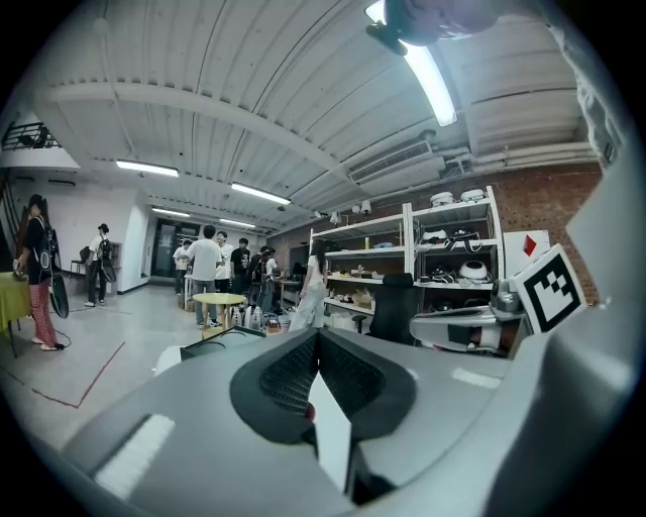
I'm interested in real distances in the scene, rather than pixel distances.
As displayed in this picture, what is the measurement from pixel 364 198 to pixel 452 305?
2.566m

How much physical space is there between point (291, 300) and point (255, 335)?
4.499 metres

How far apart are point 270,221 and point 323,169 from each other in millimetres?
3679

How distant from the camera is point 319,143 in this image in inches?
77.36

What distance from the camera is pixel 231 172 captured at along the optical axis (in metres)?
2.624

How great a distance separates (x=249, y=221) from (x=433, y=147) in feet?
18.333

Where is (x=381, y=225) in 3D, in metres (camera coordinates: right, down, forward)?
(0.957, -0.465, 2.250)

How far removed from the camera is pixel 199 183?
9.303 ft

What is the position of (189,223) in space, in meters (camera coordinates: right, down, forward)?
(-4.946, -1.208, 4.666)

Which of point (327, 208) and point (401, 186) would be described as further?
point (327, 208)

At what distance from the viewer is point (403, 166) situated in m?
1.854

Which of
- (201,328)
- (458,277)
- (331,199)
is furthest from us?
(331,199)

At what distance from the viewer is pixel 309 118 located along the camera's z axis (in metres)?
1.516

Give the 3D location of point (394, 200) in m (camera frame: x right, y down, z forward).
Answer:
(1.377, -1.018, 2.554)

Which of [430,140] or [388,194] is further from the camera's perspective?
[388,194]

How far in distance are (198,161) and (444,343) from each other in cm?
368.4

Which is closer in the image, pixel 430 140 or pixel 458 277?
pixel 458 277

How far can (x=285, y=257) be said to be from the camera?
18.118 feet

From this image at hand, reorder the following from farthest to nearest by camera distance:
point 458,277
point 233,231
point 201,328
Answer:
point 233,231
point 201,328
point 458,277

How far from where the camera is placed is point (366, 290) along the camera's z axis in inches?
86.12

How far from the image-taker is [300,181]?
3.025m

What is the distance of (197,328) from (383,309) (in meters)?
2.903

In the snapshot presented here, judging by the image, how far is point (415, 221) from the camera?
75.05 inches
